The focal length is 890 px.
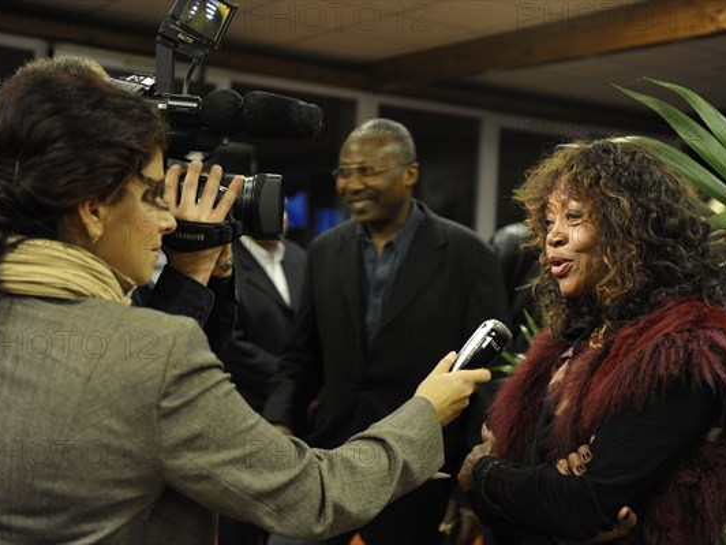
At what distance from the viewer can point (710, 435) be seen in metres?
1.50

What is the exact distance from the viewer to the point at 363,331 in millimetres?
2608

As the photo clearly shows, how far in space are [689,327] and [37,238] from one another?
1.02 m

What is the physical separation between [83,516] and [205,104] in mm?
670

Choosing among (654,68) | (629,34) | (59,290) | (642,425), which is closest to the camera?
(59,290)

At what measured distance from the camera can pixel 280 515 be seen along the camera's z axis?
1102 mm

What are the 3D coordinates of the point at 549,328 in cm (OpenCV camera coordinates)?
(38, 11, 180)

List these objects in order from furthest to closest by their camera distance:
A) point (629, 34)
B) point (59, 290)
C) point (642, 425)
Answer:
point (629, 34)
point (642, 425)
point (59, 290)

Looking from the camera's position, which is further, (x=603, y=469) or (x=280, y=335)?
(x=280, y=335)

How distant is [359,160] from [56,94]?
1730 millimetres

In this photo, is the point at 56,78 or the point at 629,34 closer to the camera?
the point at 56,78

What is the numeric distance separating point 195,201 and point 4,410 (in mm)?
458

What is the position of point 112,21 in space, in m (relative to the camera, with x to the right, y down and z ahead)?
(-1.53, -1.54, 5.48)

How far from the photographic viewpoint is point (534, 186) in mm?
1791

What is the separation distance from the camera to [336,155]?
23.6ft

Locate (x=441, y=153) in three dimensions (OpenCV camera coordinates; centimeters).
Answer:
(67, -102, 762)

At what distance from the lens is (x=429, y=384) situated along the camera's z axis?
1324 millimetres

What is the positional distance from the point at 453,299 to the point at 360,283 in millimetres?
289

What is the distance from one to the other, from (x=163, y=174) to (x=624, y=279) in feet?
2.70

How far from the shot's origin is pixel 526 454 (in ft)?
5.52

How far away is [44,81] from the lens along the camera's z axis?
1.11 m

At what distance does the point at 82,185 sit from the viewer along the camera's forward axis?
108 cm

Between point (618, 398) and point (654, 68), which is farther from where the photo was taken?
point (654, 68)
